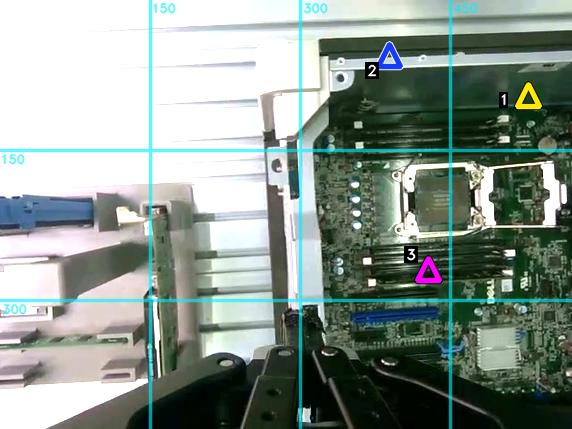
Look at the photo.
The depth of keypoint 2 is 21 centimetres.
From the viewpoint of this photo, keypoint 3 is 36 centimetres away.
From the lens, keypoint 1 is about 32 centimetres away.
